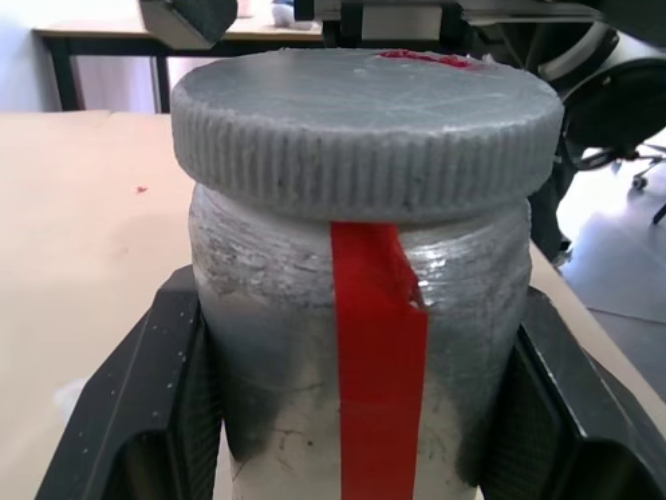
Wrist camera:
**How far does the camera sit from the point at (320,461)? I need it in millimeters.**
69 mm

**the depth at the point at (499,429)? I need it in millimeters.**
75 mm

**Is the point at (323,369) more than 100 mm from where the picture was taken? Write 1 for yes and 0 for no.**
0

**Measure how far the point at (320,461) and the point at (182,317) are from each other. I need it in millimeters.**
27 mm

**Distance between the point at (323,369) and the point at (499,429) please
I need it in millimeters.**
30 mm

